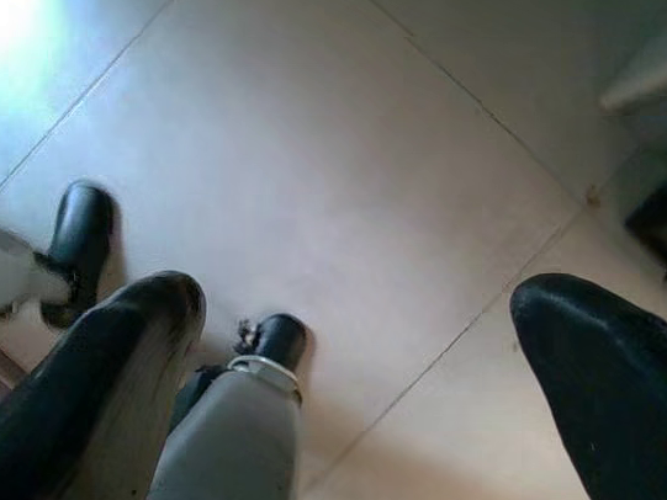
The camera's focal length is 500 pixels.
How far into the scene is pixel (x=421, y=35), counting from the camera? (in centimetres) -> 61.5 centimetres.
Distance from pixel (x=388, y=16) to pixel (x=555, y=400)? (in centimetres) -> 61.0 centimetres.
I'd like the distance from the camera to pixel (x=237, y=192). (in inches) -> 25.0 inches.
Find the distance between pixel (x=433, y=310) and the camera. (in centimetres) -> 65.0 centimetres.
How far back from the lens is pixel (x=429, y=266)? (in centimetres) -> 64.4 centimetres.
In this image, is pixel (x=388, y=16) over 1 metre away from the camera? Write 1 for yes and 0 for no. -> 0
